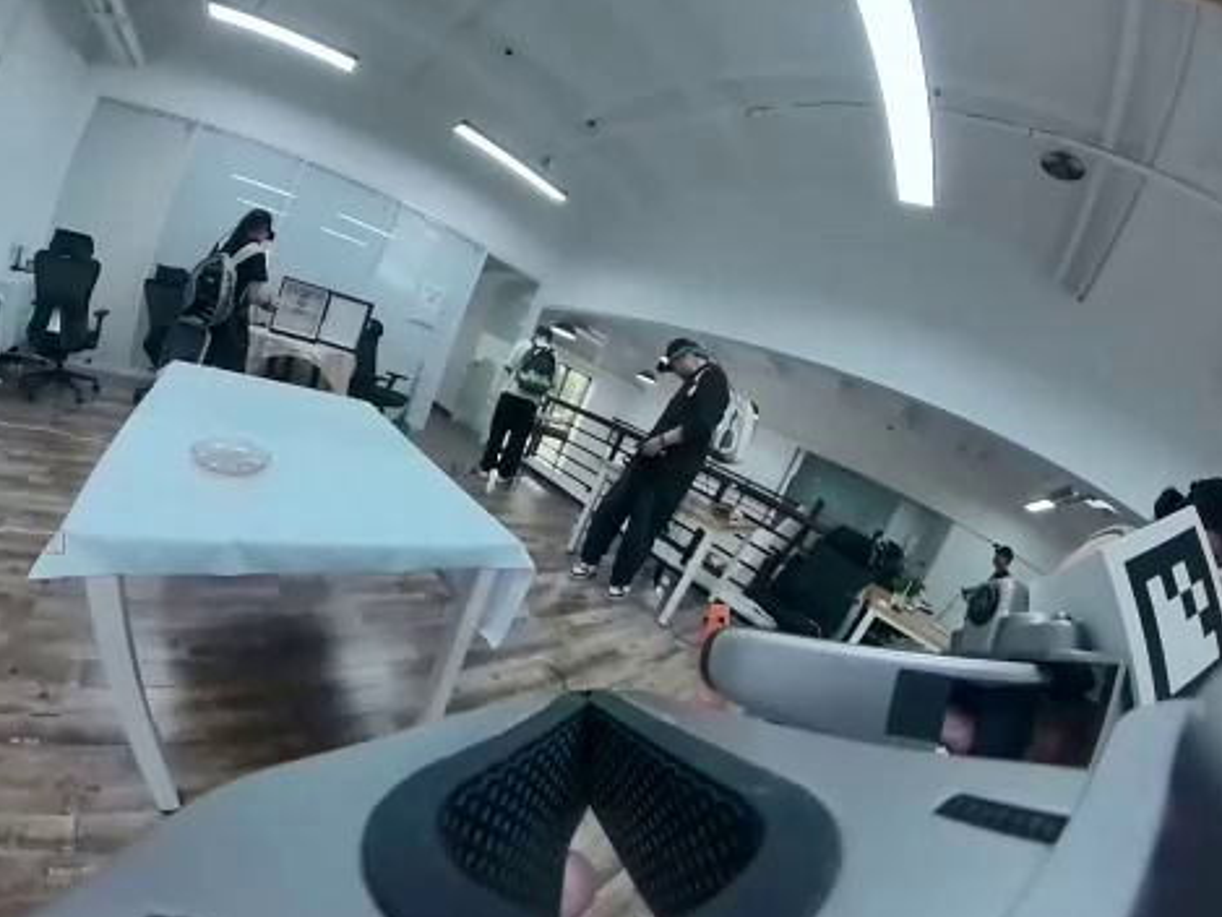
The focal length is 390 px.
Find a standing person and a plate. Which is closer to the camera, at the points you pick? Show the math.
Standing person: pixel (663, 459), depth ~ 235.6 cm
Plate: pixel (227, 457), depth ~ 62.1 cm
Compare the depths: 62.1 < 235.6
Answer: plate
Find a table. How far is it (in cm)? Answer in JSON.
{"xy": [311, 498], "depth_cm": 66.4}
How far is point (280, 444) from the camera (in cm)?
80.2
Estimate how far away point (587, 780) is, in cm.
9.4
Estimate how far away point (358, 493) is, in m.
0.77
